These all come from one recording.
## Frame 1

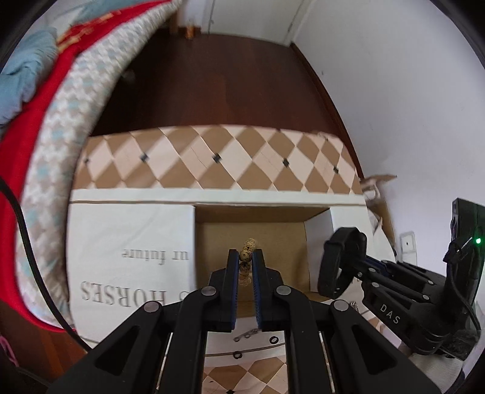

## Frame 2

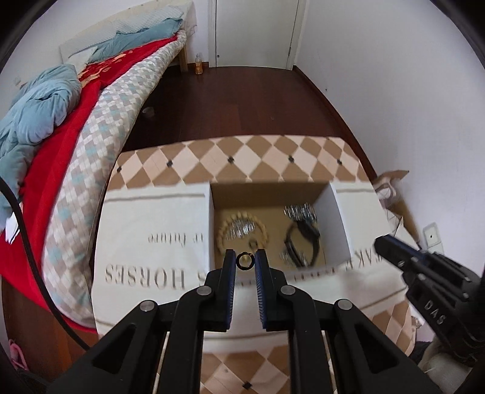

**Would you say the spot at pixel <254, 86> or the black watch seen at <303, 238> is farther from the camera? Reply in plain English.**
When the spot at pixel <254, 86> and the black watch seen at <303, 238> are compared by camera distance, the farther is the spot at pixel <254, 86>.

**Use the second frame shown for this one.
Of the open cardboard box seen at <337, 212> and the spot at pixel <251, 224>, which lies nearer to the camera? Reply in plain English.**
Between the open cardboard box seen at <337, 212> and the spot at pixel <251, 224>, the one closer to the camera is the open cardboard box seen at <337, 212>.

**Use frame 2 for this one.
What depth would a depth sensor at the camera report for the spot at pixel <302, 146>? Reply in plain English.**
The camera depth at the spot at pixel <302, 146> is 0.384 metres.

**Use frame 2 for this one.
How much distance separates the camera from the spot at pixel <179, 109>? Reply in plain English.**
From the lens, the spot at pixel <179, 109> is about 1.147 metres away.

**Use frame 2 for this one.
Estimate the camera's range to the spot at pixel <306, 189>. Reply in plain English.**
The spot at pixel <306, 189> sits 0.267 metres from the camera.

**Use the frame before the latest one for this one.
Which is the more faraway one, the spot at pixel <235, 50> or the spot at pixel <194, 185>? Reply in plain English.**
Between the spot at pixel <235, 50> and the spot at pixel <194, 185>, the object deeper in the scene is the spot at pixel <235, 50>.

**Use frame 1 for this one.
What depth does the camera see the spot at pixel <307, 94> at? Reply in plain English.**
The distance from the camera to the spot at pixel <307, 94> is 1.143 metres.

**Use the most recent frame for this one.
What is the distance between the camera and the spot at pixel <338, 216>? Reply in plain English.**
The camera sees the spot at pixel <338, 216> at a depth of 0.231 metres.

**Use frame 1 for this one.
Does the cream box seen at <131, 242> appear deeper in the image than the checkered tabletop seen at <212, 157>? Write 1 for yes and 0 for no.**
0

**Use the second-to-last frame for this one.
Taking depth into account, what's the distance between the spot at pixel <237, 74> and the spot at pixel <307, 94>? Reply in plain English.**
The actual distance between the spot at pixel <237, 74> and the spot at pixel <307, 94> is close to 0.532 metres.

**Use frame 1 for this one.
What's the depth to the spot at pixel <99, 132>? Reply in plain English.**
The z-distance from the camera to the spot at pixel <99, 132> is 0.692 metres.

